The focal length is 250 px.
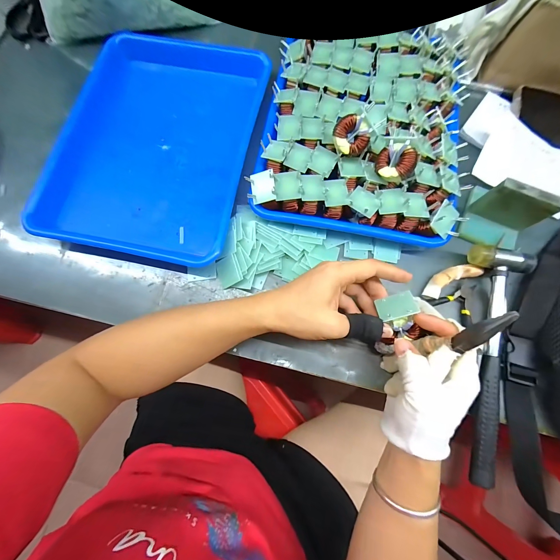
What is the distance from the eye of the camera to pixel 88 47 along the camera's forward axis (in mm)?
418

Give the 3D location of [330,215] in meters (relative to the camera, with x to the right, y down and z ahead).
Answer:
(0.061, -0.077, 0.302)

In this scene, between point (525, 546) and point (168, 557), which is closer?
point (168, 557)

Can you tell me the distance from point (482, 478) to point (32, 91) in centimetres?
80.1

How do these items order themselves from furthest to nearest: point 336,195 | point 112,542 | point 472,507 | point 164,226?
1. point 472,507
2. point 164,226
3. point 336,195
4. point 112,542

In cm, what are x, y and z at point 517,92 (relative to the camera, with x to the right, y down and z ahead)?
(34.4, -27.2, 36.6)

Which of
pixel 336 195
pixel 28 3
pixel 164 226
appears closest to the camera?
pixel 336 195

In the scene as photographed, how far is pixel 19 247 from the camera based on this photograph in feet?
1.038

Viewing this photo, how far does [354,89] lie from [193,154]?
0.765 ft

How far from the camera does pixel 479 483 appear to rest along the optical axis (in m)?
0.247

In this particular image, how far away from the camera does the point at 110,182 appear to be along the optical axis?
34.1 cm

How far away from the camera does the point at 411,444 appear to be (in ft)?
0.705

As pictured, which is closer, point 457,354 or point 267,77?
point 457,354

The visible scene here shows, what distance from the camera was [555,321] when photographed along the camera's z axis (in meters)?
0.268

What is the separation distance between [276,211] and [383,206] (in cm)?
12.3

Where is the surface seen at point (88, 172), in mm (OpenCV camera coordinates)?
(-256, -144, 338)

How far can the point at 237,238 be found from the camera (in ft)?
0.996

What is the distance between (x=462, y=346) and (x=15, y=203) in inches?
22.09

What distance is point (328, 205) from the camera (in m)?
0.289

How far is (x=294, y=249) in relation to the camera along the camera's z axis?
30.5 cm

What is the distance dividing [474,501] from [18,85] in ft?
4.756

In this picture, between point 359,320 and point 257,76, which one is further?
point 257,76
